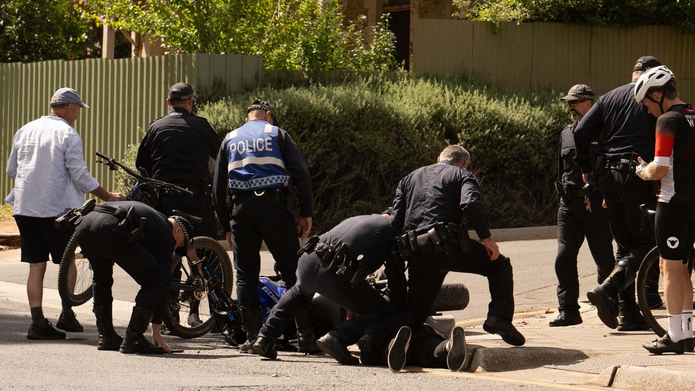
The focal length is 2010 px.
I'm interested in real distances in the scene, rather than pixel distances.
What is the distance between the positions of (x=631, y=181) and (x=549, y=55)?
2123cm

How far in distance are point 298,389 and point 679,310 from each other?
2.97 m

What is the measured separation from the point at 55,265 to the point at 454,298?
10.4 metres

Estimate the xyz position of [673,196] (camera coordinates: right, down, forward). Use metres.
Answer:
(2.15, 0.01, 13.23)

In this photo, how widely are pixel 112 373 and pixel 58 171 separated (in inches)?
153

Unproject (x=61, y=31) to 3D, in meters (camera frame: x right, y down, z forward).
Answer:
(-6.09, -3.48, 42.66)

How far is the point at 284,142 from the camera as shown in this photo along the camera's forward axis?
594 inches

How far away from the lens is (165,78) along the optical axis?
30406 mm

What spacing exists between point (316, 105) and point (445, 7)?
18.6m

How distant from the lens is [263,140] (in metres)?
15.0

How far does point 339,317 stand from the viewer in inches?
596

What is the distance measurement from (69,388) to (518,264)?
13449 mm

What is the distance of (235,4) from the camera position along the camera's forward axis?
3347 centimetres

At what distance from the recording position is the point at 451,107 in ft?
99.3

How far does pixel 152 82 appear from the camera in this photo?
30922 mm

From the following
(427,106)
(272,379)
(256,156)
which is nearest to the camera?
(272,379)

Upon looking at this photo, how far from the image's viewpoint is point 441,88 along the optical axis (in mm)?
31312

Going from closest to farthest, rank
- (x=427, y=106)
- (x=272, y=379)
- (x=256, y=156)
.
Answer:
1. (x=272, y=379)
2. (x=256, y=156)
3. (x=427, y=106)

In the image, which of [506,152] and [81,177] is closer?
[81,177]

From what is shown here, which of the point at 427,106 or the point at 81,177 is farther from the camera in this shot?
the point at 427,106

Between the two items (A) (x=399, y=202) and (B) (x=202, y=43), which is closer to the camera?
(A) (x=399, y=202)

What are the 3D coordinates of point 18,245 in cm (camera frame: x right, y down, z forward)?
(-478, 73, 2920)

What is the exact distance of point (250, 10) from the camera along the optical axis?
112 feet
